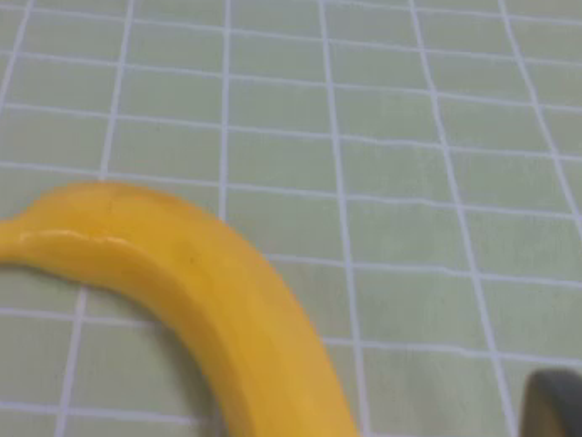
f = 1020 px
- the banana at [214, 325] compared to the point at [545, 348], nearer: The banana at [214, 325]
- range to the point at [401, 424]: 337 millimetres
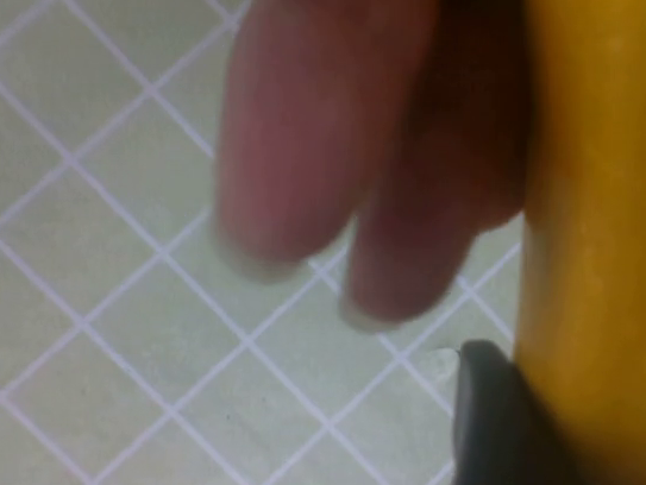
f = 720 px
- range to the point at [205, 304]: 308 millimetres
